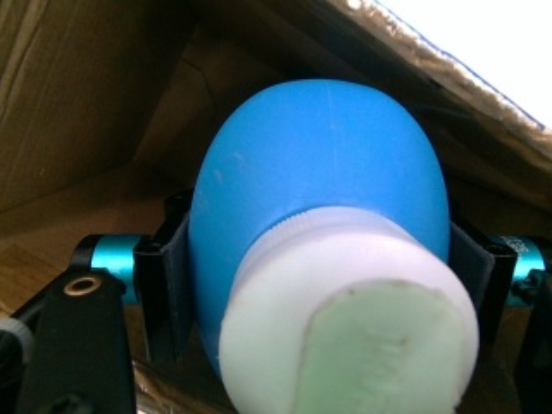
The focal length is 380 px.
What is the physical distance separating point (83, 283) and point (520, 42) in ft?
0.844

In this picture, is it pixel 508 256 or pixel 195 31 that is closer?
pixel 508 256

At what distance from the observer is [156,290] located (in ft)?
0.260

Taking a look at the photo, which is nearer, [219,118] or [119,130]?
[119,130]

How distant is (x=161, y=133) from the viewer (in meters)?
0.226

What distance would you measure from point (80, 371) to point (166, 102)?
0.193 m

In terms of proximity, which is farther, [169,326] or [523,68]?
[523,68]

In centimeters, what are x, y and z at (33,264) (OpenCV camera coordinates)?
(-7.1, 1.7, 10.8)

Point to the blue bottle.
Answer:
(314, 181)

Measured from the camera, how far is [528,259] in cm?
8.4

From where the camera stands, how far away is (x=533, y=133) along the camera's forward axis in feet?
0.244

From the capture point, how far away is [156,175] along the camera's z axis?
22.4 cm

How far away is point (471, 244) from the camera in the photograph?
8.6 cm

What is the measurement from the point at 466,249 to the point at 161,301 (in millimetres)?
71

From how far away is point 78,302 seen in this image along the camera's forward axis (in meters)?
0.065

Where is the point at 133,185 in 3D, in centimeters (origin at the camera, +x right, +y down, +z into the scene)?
(-7.4, -1.1, 19.5)

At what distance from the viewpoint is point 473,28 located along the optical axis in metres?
0.216

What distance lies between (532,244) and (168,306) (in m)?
0.084
